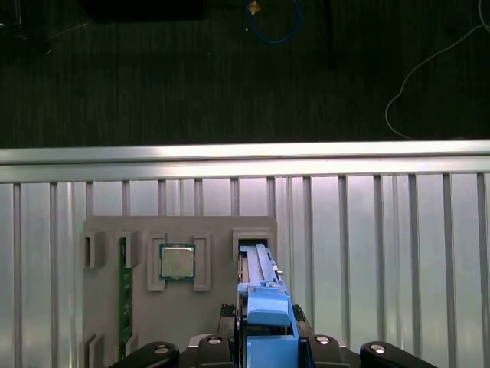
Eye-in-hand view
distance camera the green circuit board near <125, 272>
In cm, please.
around 30.3 centimetres
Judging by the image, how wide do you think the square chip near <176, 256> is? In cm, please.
around 3.4 centimetres
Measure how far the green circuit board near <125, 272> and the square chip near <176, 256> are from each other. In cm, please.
around 5.3 centimetres
